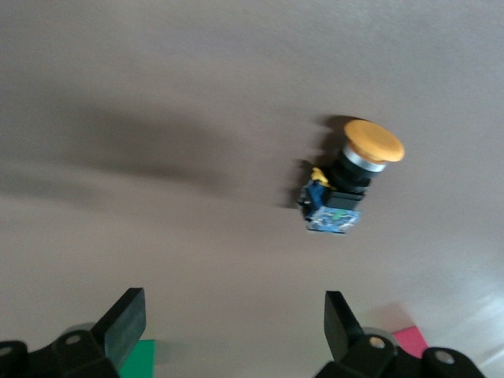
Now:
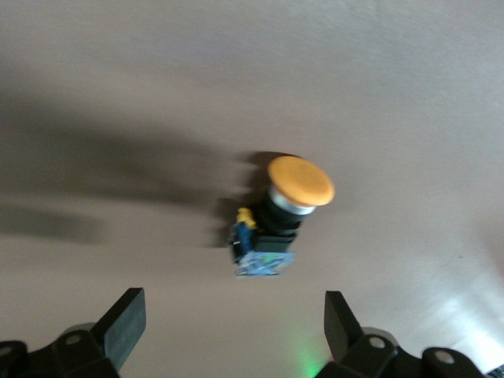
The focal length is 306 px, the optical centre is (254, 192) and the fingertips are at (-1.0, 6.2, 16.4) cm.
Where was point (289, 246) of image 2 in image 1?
[358, 204]
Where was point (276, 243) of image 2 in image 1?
[346, 200]
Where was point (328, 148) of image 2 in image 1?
[398, 113]
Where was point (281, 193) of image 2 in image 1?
[356, 150]
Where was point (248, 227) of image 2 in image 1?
[321, 185]
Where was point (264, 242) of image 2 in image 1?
[335, 197]
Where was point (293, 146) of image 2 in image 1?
[365, 111]
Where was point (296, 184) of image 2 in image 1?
[370, 142]
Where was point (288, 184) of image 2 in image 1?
[363, 141]
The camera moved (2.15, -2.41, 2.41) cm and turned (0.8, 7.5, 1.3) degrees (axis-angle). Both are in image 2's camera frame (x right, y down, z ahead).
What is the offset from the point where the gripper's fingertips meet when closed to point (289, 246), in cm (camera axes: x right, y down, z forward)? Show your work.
Same point in image 1: (358, 204)
Lens distortion: small
With the camera's turn undone = (358, 204) rotated by (-0.8, -7.5, -1.3) degrees = (315, 206)
Parallax in y = 206 - 246 = -40 px
Pixels from centre = 206 - 192 = 14 px
Depth = (focal length · move down - pixels from centre · move ahead) / parallax = (306 · (-2.41) - 14 · 2.41) / (-40) = (-737.46 - 33.74) / (-40) = -771.2 / (-40) = 19.3 cm
Right of the camera = (x - centre x) · depth / focal length = (289 - 254) · 19.3 / 306 = 2.2 cm
Down from the camera = (y - centre y) · depth / focal length = (246 - 192) · 19.3 / 306 = 3.4 cm
Offset = (right, down, depth) - fingertips = (2.2, 3.4, 19.3) - (-1.0, 6.2, 16.4) = (3.2, -2.8, 2.9) cm
Between the fingers? no
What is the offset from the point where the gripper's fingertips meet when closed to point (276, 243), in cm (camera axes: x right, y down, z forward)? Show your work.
Same point in image 1: (346, 200)
Lens distortion: small
With the camera's turn undone = (346, 200) rotated by (-0.8, -7.5, -1.3) degrees = (304, 202)
Parallax in y = 202 - 243 = -41 px
Pixels from centre = 202 - 192 = 10 px
Depth = (focal length · move down - pixels from centre · move ahead) / parallax = (306 · (-2.41) - 10 · 2.41) / (-41) = (-737.46 - 24.1) / (-41) = -761.56 / (-41) = 18.6 cm
Right of the camera = (x - centre x) · depth / focal length = (276 - 254) · 18.6 / 306 = 1.3 cm
Down from the camera = (y - centre y) · depth / focal length = (243 - 192) · 18.6 / 306 = 3.1 cm
Offset = (right, down, depth) - fingertips = (1.3, 3.1, 18.6) - (-1.0, 6.2, 16.4) = (2.3, -3.1, 2.2) cm
Between the fingers? no
